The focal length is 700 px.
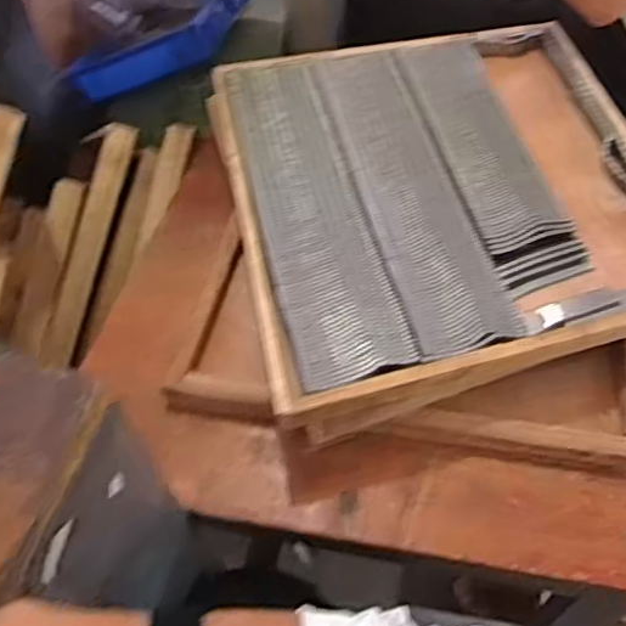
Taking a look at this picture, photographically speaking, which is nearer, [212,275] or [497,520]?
[497,520]

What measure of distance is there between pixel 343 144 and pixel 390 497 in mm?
321

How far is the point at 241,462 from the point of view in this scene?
23.74 inches

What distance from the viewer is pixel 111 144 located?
2.574ft

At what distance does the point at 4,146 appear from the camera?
70.2 cm

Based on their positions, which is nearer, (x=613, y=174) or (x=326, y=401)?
(x=326, y=401)

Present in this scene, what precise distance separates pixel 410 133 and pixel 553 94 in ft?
0.604

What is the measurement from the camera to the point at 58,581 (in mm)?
403

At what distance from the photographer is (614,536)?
0.550m

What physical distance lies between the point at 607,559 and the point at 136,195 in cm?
58.2

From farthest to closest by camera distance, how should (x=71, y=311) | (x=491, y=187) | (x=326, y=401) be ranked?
(x=71, y=311), (x=491, y=187), (x=326, y=401)

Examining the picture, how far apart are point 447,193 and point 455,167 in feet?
0.102

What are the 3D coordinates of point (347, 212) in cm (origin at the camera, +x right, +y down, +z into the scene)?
(3.3, -9.2, 62.3)

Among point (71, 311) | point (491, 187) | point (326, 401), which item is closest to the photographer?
point (326, 401)

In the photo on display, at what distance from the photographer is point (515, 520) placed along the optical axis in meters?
0.562

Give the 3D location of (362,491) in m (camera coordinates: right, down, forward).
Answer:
(0.045, 0.139, 0.590)

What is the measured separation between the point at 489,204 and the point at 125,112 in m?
0.802

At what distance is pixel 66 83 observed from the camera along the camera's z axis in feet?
3.662

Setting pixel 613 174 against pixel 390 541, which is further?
pixel 613 174

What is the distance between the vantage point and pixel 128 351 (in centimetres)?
64.6

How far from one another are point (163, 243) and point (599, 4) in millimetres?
537

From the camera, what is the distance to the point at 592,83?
0.694m

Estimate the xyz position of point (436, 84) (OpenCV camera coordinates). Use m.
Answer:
(0.130, -0.240, 0.695)
